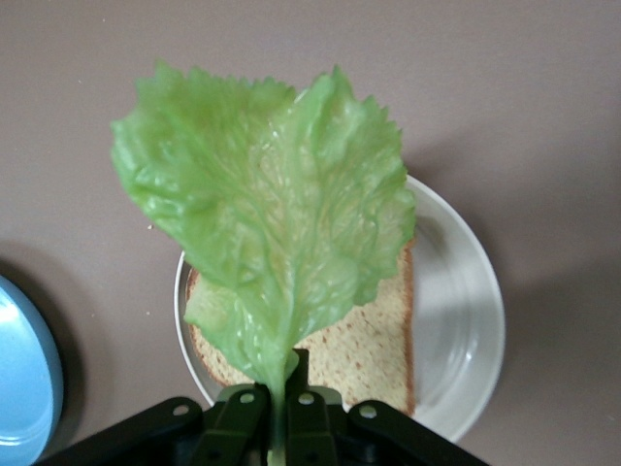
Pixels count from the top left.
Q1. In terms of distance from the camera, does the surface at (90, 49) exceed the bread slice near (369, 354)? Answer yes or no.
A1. Yes.

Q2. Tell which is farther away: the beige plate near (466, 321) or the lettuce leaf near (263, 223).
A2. The beige plate is more distant.

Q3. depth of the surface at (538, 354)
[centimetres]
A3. 21.6 cm or so.

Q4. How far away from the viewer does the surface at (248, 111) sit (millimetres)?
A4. Looks like 129 mm.

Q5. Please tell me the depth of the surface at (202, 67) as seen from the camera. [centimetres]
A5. Roughly 24.6 cm from the viewpoint.

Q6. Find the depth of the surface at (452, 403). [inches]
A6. 8.5 in.

